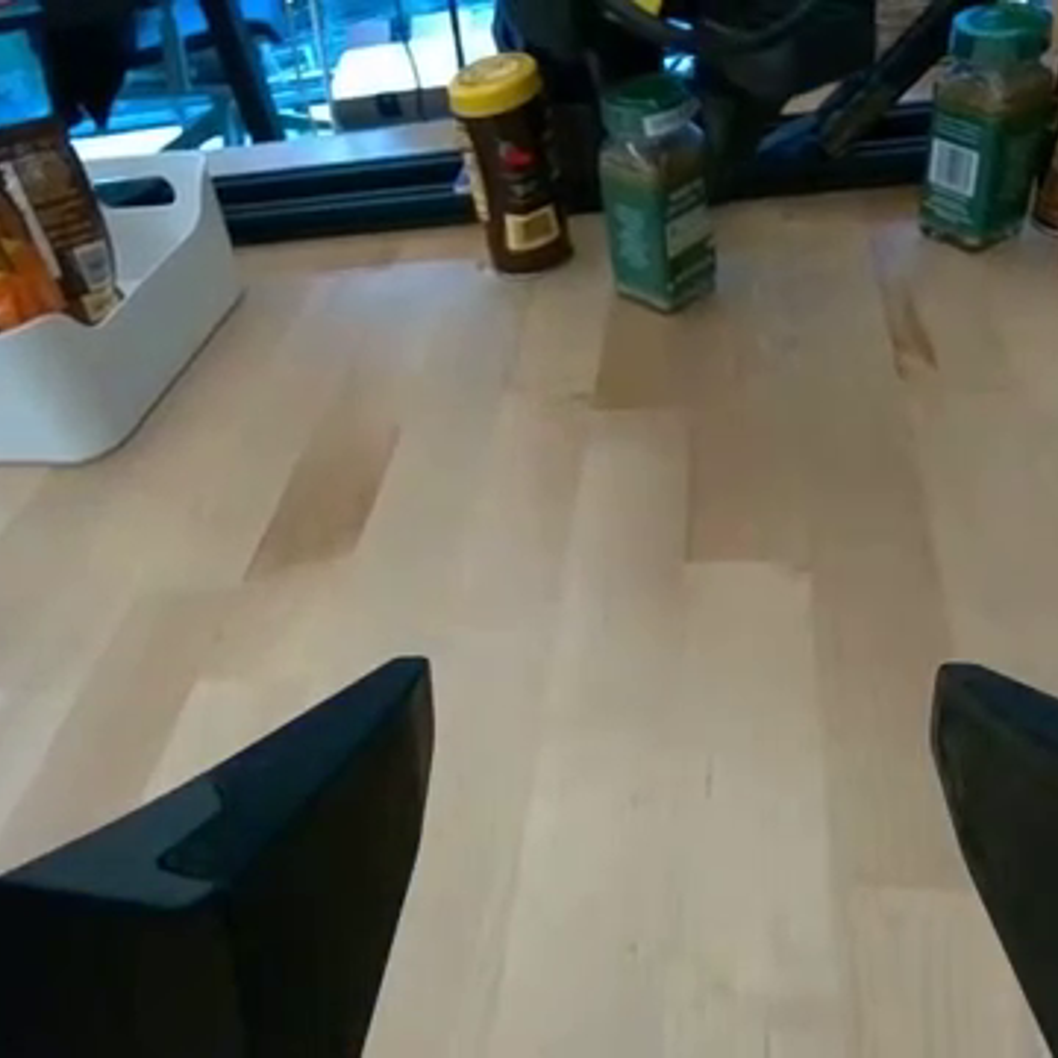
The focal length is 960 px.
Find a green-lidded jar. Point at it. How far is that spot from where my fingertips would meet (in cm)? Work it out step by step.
Where the fingertips would meet: pixel (660, 705), depth ≈ 11.0 cm
Green-lidded jar: pixel (653, 163), depth ≈ 45.5 cm
Ahead = object depth − fingertip depth = 45.5 − 11.0 = 34.5 cm
Right of the fingertips ≈ 2.9 cm
Down from the fingertips ≈ -19.9 cm
Total distance = √(ahead² + right² + down²) = √(34.5² + 2.9² + (-19.9)²) = 39.9 cm
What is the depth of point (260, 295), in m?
0.58
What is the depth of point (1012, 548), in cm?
35.2
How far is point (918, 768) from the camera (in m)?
0.29
